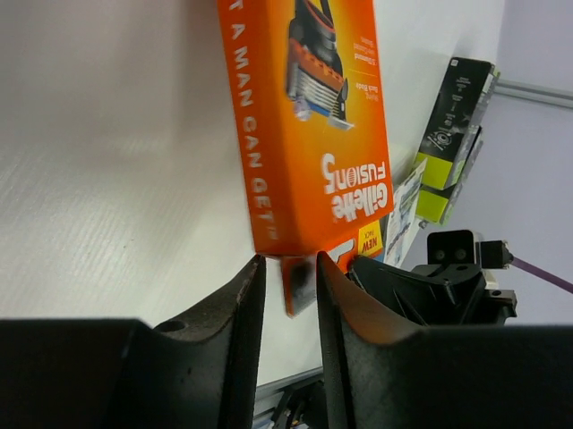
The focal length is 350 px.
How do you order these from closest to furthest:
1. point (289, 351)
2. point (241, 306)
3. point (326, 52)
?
point (241, 306) < point (326, 52) < point (289, 351)

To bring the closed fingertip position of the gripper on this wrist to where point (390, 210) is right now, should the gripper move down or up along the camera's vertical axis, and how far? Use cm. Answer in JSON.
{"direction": "up", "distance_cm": 2.2}

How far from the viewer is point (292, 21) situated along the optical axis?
0.129 metres

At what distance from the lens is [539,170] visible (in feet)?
2.522

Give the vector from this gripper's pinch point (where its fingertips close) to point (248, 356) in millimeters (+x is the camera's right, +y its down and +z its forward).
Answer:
(-10, 18, -57)

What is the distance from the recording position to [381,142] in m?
0.184

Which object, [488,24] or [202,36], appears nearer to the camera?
[202,36]

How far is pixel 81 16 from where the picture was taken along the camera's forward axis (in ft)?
0.406

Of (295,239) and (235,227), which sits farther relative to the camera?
(235,227)

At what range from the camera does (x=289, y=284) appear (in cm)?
14.0

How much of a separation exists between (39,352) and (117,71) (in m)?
0.138

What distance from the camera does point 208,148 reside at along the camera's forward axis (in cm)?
19.5

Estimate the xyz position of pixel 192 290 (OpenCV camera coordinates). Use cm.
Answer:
(-6.6, 4.9, 23.3)

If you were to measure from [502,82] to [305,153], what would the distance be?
0.905 metres

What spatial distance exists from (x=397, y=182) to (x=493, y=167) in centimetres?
43.6

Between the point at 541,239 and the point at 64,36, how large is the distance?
2.850 feet

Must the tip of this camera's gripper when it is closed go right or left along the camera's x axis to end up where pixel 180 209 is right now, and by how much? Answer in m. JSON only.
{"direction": "left", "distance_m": 0.061}

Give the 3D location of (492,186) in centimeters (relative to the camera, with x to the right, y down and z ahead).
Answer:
(46.2, -6.8, 79.8)

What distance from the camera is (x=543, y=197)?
751 millimetres

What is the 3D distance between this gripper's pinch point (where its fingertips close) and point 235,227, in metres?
0.102

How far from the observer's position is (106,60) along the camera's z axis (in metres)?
0.136

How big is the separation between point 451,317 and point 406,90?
272 mm

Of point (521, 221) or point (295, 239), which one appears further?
point (521, 221)

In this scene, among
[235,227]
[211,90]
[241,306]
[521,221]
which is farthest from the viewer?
[521,221]

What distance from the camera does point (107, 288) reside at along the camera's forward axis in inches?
7.02

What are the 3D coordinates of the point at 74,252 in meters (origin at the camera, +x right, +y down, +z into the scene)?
(-0.098, 0.017, 0.157)
